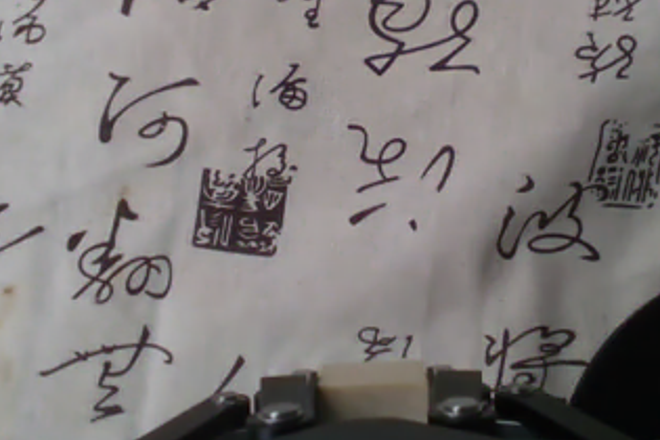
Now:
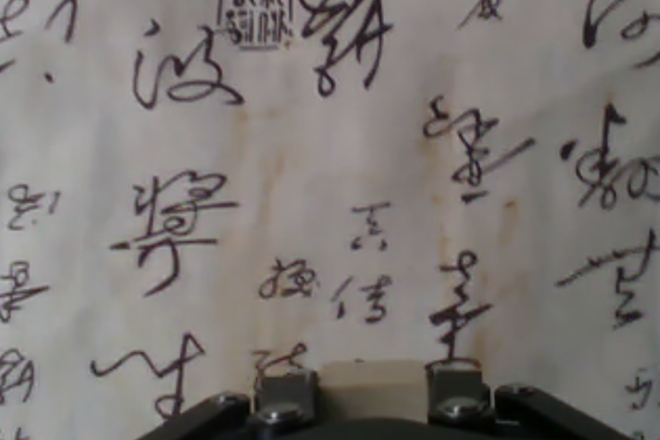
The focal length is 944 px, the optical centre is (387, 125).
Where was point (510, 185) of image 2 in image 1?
[12, 271]
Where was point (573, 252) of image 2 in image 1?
[61, 343]
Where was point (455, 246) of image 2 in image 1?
out of view
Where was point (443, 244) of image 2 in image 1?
out of view
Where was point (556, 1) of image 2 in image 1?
[79, 92]
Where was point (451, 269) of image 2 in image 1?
out of view
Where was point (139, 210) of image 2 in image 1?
out of view
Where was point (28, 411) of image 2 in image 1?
out of view
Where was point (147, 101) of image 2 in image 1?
out of view
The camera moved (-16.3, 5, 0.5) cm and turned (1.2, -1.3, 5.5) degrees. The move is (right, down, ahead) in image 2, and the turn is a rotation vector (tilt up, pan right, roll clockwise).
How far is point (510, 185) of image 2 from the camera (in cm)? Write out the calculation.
Match in image 1: (12, 271)
Lens distortion: small
Without the rotation = (12, 271) rotated by (-1.2, 1.3, -5.5) degrees = (52, 324)
Parallax in x = 52 - 510 = -458 px
Pixels from centre = 52 - 387 = -335 px
Depth = (focal length * move right - pixels from centre * move ahead) / parallax = (944 * (-16.3) - (-335) * 0.5) / (-458) = (-15387.2 - (-167.5)) / (-458) = -15219.7 / (-458) = 33.2 cm
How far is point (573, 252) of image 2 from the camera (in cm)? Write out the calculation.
Match in image 1: (61, 343)
Lens distortion: small
Without the rotation = (61, 343) rotated by (-1.2, 1.3, -5.5) degrees = (106, 391)
Parallax in x = 106 - 573 = -467 px
Pixels from centre = 106 - 387 = -281 px
Depth = (focal length * move right - pixels from centre * move ahead) / parallax = (944 * (-16.3) - (-281) * 0.5) / (-467) = (-15387.2 - (-140.5)) / (-467) = -15246.7 / (-467) = 32.6 cm
